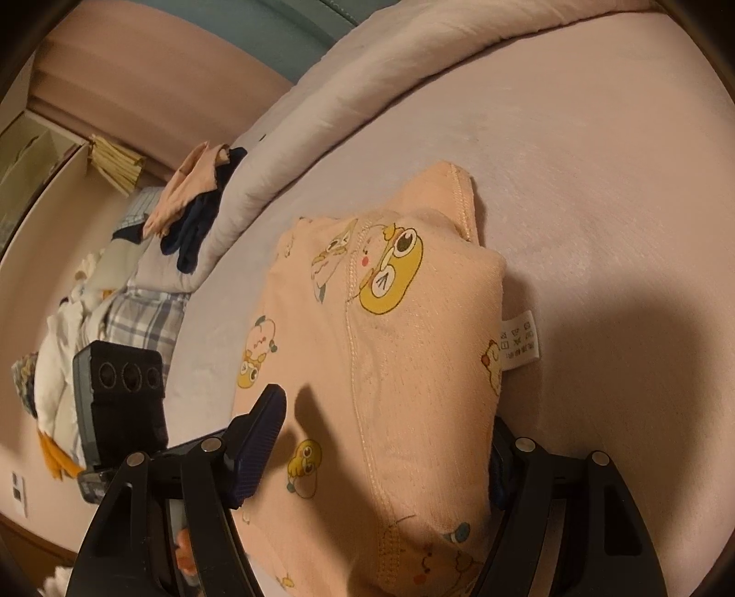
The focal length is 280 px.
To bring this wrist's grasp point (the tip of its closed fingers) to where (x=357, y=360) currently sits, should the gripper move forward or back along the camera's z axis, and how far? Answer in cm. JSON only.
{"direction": "back", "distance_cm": 3.5}

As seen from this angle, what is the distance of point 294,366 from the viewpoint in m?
0.14

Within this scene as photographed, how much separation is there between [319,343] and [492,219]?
3.93 inches

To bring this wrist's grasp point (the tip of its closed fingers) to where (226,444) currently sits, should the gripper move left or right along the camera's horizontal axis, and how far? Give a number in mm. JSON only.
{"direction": "left", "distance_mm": 45}

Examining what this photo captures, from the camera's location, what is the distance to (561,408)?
2.86 inches

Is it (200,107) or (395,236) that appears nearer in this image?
(395,236)

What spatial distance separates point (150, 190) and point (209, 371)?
4.229 feet

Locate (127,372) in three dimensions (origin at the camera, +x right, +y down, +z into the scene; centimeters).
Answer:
(-15.7, 3.8, 13.5)

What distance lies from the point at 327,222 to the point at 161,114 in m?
1.35

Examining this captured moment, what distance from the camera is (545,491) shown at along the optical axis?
0.163 ft

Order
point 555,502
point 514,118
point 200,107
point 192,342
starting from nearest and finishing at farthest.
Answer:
point 555,502 → point 514,118 → point 192,342 → point 200,107

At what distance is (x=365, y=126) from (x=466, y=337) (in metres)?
0.32

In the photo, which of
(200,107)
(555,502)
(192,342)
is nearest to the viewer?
(555,502)

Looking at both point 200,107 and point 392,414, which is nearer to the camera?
point 392,414

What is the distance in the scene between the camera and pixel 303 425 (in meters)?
0.12

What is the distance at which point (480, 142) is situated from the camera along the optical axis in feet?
0.48

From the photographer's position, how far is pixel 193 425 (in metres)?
0.34

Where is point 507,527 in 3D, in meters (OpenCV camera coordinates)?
(0.031, 0.047, 0.043)

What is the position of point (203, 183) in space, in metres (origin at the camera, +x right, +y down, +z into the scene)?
(-0.340, -0.275, 0.480)

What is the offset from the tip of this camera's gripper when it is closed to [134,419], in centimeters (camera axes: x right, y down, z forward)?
(-15.1, 3.2, 0.0)

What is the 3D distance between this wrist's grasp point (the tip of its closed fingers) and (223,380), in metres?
0.24

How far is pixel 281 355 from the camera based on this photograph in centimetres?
14.9

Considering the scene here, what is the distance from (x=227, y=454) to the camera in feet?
0.23

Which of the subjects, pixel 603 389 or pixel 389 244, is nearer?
pixel 603 389

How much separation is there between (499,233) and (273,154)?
0.38 meters

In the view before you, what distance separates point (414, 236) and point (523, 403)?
69mm

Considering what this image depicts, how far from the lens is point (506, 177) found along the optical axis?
12.3 cm
